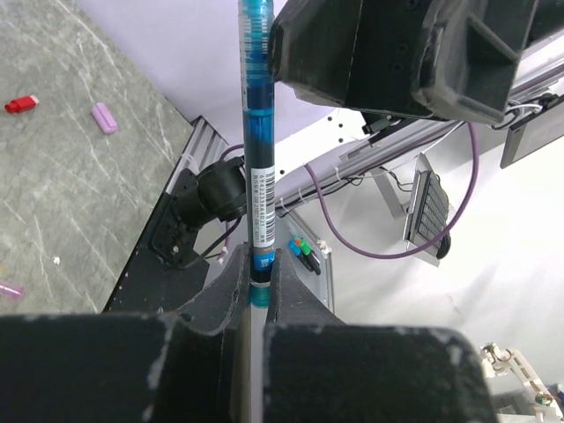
Prompt: Distance, please: fingertips to the blue pen near (256, 159). (in inches)
Response: The fingertips are 2.2 inches from the blue pen near (256, 159).

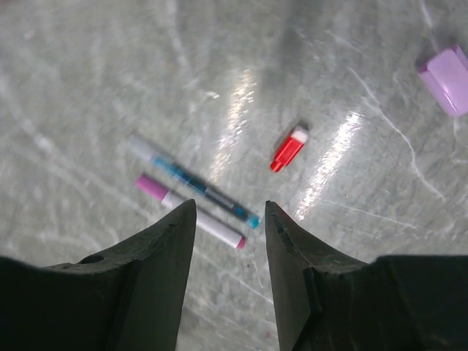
Prompt: Distance, please: fingertips to the lilac cap near (447, 79). (in inches)
Response: The fingertips are 5.9 inches from the lilac cap near (447, 79).

